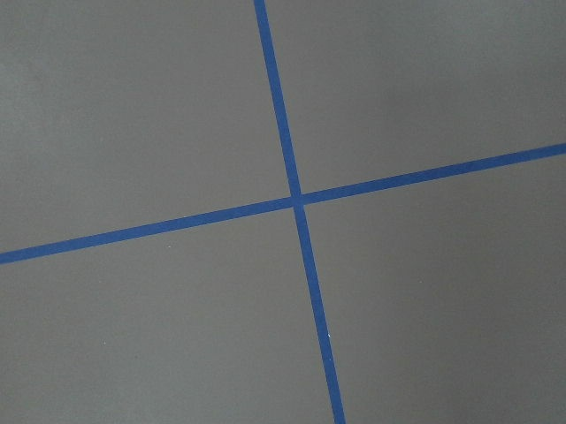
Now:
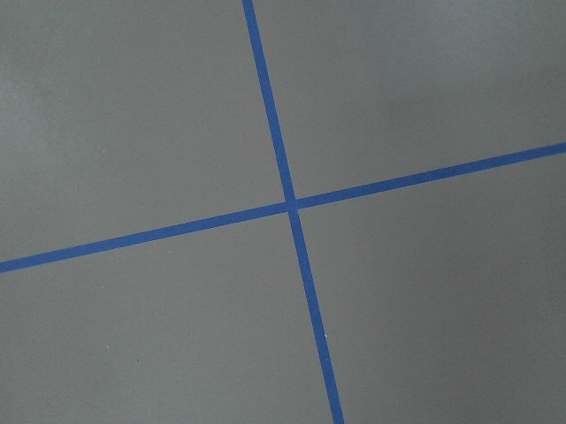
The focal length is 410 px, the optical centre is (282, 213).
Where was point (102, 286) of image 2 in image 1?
[100, 280]
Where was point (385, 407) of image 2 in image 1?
[388, 409]
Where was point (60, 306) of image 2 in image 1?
[57, 299]
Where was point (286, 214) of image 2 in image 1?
[291, 209]
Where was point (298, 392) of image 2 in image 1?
[300, 392]
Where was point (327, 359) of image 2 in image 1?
[331, 359]
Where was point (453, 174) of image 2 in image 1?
[468, 170]
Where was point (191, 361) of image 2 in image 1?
[191, 358]
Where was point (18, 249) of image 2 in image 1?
[13, 240]
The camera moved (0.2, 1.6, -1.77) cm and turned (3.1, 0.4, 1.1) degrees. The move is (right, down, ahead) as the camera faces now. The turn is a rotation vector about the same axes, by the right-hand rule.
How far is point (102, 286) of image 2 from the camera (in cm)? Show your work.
In image 1: (100, 280)
Lens distortion: small
Corrected for the turn = (100, 280) rotated by (-3.1, -0.4, -1.1) degrees = (96, 307)
Shift in y = 307 - 286 = 21 px
Pixels from centre = 307 - 213 = 94 px
Depth = (focal length * move down - pixels from centre * move ahead) / shift = (410 * 1.6 - 94 * (-1.77)) / 21 = (656 - (-166.38)) / 21 = 822.38 / 21 = 39.2 cm
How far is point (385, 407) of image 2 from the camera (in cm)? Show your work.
In image 1: (388, 409)
Lens distortion: small
Corrected for the turn = (388, 409) rotated by (-3.1, -0.4, -1.1) degrees = (392, 434)
Shift in y = 434 - 407 = 27 px
Pixels from centre = 434 - 213 = 221 px
Depth = (focal length * move down - pixels from centre * move ahead) / shift = (410 * 1.6 - 221 * (-1.77)) / 27 = (656 - (-391.17)) / 27 = 1047.17 / 27 = 38.8 cm
